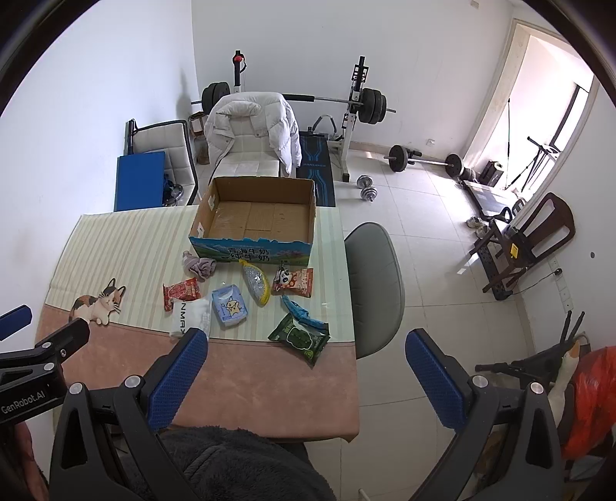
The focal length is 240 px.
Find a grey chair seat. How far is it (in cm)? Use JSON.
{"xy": [375, 277], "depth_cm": 62.0}
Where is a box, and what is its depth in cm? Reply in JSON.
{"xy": [251, 218], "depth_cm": 70.6}
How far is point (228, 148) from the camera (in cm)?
131.3
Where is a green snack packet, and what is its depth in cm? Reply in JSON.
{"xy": [293, 334], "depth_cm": 53.9}
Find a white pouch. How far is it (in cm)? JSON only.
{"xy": [189, 313], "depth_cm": 54.0}
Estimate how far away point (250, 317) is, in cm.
56.0
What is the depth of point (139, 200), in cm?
96.4
